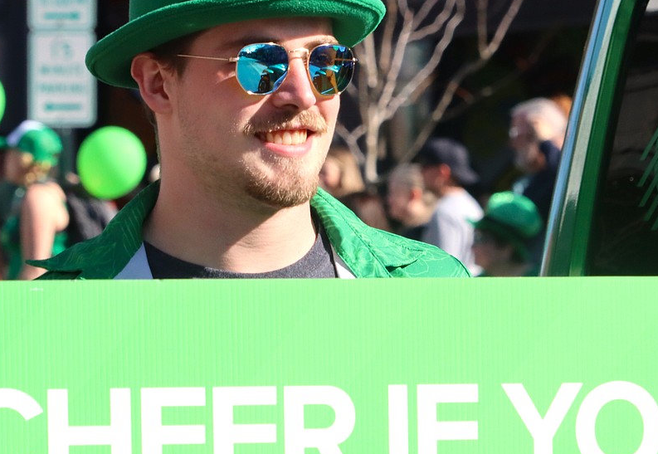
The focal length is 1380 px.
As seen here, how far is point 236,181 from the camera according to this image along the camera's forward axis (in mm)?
2174

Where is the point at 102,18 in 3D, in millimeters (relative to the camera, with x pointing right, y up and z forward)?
(-3128, 2876, 19037)

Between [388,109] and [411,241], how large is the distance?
35.3 ft

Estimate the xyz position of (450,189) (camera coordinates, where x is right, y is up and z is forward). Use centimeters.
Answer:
(70, 22, 800)

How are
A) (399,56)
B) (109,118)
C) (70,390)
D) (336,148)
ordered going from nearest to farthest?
(70,390) → (336,148) → (399,56) → (109,118)

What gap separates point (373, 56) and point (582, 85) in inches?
361

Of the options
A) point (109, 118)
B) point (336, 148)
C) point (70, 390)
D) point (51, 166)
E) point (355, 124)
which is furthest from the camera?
point (109, 118)

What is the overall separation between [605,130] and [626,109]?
7cm

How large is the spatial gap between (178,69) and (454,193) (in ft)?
18.6

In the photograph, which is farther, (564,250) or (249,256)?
(564,250)

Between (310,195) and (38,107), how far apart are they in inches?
241

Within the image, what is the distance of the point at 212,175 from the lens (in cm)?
220

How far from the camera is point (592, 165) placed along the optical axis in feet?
10.0

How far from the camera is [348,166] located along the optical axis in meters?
8.38

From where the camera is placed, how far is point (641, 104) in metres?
3.03

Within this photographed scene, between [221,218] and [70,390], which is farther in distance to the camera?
[221,218]

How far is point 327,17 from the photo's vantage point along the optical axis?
2236mm

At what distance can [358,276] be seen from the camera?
2266 millimetres

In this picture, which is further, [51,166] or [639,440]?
[51,166]

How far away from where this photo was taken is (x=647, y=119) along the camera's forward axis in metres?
3.02

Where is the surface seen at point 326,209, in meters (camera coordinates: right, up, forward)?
(0.00, 0.03, 2.38)

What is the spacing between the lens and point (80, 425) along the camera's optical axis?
6.07 feet

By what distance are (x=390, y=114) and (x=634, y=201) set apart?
32.6ft
